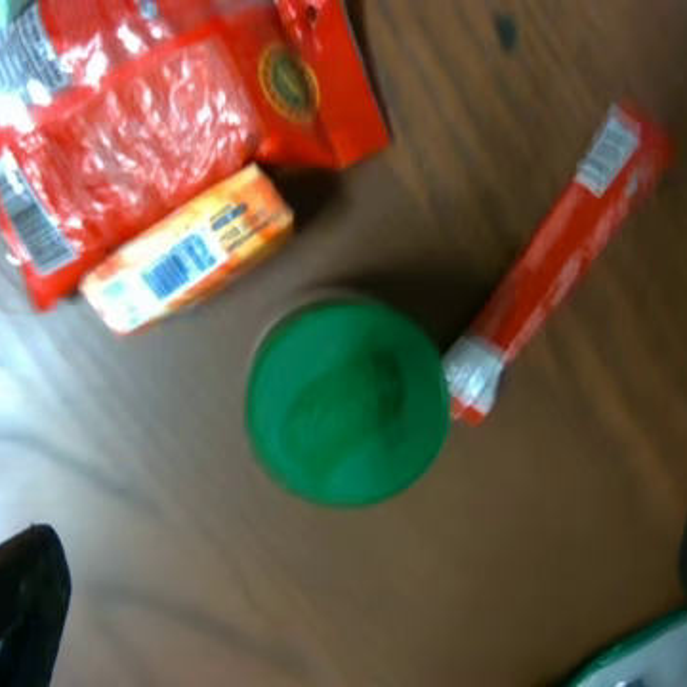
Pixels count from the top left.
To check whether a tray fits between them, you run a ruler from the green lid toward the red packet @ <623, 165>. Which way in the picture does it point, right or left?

right

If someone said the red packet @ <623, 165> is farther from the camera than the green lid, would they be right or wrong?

right

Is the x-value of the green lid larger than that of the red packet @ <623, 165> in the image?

no

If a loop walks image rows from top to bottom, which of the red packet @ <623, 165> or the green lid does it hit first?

the red packet

